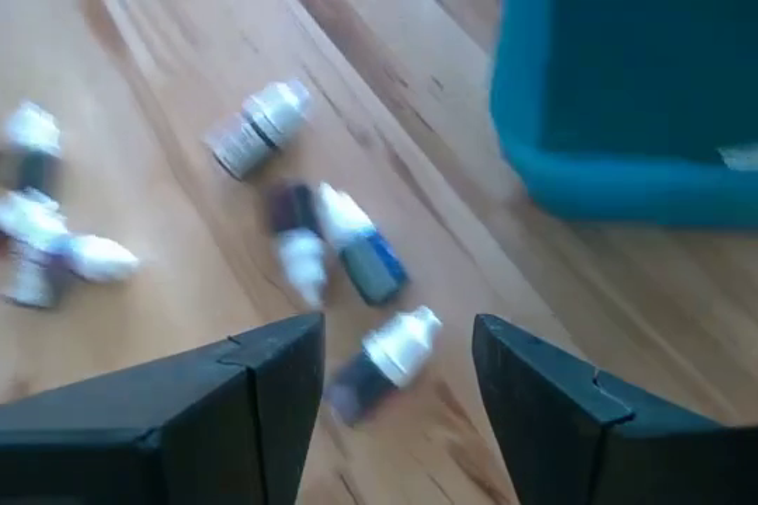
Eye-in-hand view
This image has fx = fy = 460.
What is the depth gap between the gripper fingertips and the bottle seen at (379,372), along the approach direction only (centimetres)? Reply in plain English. The forward distance from the fingertips along the approach axis to the bottle seen at (379,372) is 3.5 centimetres.
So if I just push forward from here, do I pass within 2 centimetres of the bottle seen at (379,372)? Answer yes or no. no
